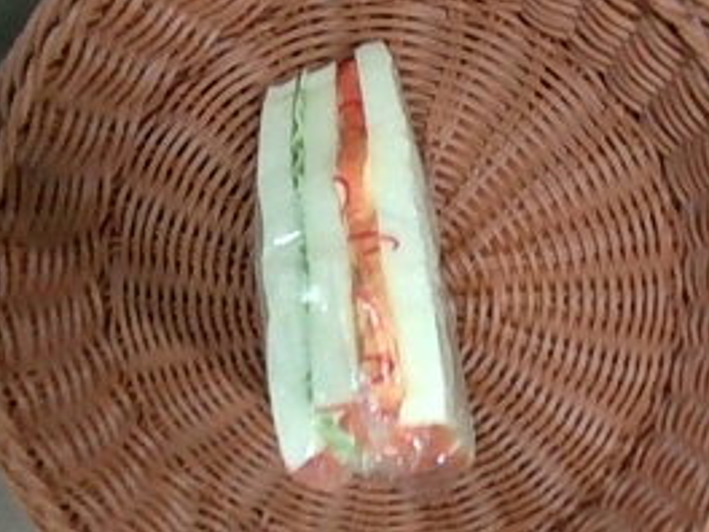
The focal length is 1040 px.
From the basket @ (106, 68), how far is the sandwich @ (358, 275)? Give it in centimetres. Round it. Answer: 13 centimeters.
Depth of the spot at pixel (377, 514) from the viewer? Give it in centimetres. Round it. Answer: 40 centimeters.
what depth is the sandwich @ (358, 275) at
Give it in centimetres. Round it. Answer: 30 centimeters.
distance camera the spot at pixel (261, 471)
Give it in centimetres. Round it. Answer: 41 centimeters.
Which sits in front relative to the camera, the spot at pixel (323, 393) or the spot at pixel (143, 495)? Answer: The spot at pixel (323, 393).
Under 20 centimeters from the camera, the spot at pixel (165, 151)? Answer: No.
